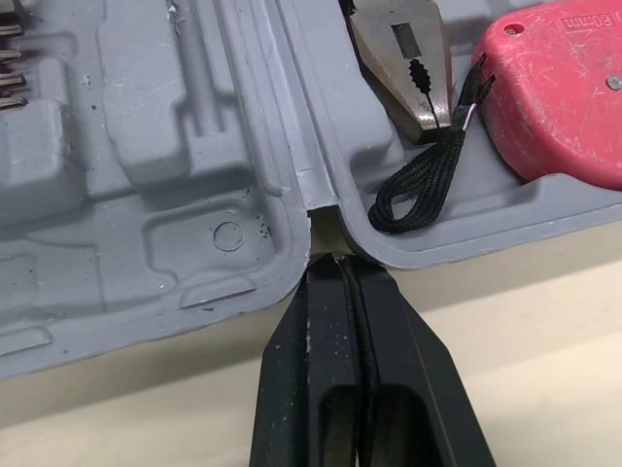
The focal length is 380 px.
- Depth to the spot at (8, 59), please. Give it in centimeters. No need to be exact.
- 11 cm
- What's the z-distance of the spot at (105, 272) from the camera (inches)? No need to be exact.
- 4 in
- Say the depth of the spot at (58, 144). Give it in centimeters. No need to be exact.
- 9 cm
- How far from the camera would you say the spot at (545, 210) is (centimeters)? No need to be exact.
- 9 cm
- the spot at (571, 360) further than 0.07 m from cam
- yes
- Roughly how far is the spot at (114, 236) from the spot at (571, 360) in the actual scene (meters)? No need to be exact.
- 0.13 m
